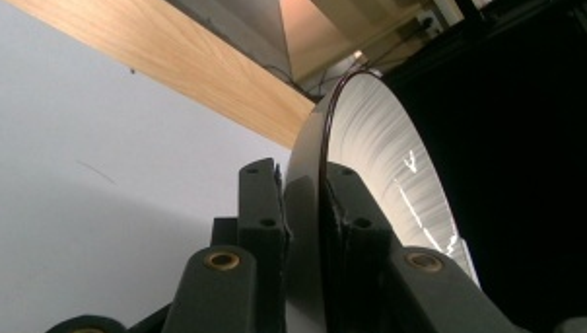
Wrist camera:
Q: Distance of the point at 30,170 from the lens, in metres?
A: ~0.16 metres.
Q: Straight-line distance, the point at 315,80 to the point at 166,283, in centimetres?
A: ~181 centimetres.
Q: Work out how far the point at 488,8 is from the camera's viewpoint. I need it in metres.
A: ~1.43 metres.
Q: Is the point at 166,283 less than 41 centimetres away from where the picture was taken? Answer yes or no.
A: Yes.
